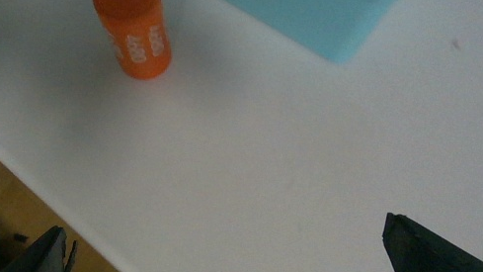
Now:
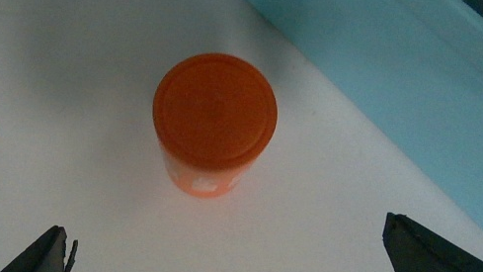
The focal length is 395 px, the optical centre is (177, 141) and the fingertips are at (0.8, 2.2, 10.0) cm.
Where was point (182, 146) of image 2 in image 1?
[112, 12]
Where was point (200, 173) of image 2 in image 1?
[125, 27]
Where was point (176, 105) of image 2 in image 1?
out of view
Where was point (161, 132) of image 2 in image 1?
[99, 9]
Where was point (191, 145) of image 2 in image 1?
[116, 10]
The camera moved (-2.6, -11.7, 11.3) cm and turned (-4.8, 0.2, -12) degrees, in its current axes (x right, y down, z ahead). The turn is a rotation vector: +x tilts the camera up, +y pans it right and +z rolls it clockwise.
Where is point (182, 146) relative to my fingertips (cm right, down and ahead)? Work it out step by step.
In image 1: (112, 12)
Lens distortion: small
Without the rotation = (112, 12) rotated by (4.8, -0.2, 12) degrees = (141, -37)
Parallax in y = -37 - 146 = -183 px
Pixels from centre = -37 - 141 = -178 px
Depth = (focal length * move down - pixels from centre * move ahead) / parallax = (395 * (-11.7) - (-178) * 11.3) / (-183) = (-4621.5 - (-2011.4)) / (-183) = -2610.1 / (-183) = 14.3 cm
Right of the camera = (x - centre x) * depth / focal length = (182 - 177) * 14.3 / 395 = 0.2 cm
Down from the camera = (y - centre y) * depth / focal length = (146 - 141) * 14.3 / 395 = 0.2 cm
From the fingertips = (right, down, depth) - fingertips = (0.2, 0.2, 14.3) - (0.8, 2.2, 10.0) = (-0.6, -2.0, 4.3) cm
Between the fingers? no
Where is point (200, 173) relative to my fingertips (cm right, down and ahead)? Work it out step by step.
In image 1: (125, 27)
Lens distortion: small
Without the rotation = (125, 27) rotated by (4.8, -0.2, 12) degrees = (151, -18)
Parallax in y = -18 - 173 = -191 px
Pixels from centre = -18 - 141 = -159 px
Depth = (focal length * move down - pixels from centre * move ahead) / parallax = (395 * (-11.7) - (-159) * 11.3) / (-191) = (-4621.5 - (-1796.7)) / (-191) = -2824.8 / (-191) = 14.8 cm
Right of the camera = (x - centre x) * depth / focal length = (200 - 177) * 14.8 / 395 = 0.9 cm
Down from the camera = (y - centre y) * depth / focal length = (173 - 141) * 14.8 / 395 = 1.2 cm
From the fingertips = (right, down, depth) - fingertips = (0.9, 1.2, 14.8) - (0.8, 2.2, 10.0) = (0.1, -1.0, 4.8) cm
Between the fingers? no
